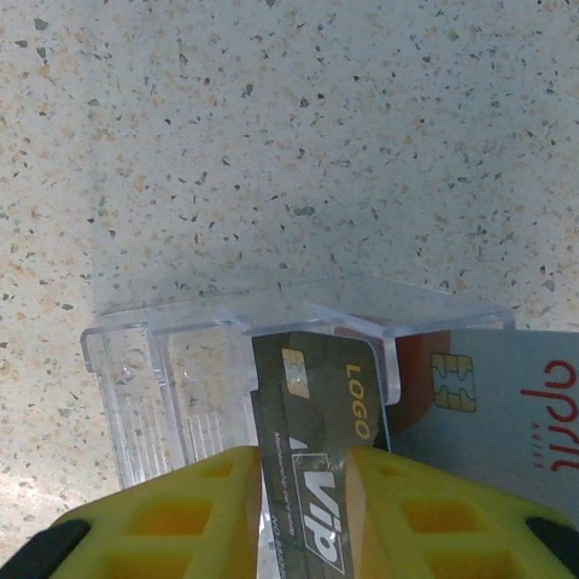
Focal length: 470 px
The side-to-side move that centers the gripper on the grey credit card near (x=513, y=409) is 3.5 cm right.
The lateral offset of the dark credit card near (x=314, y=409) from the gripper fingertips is 0.2 cm right.
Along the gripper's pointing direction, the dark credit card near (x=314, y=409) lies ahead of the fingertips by 1.3 cm.
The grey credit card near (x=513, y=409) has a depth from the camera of 8.0 cm.
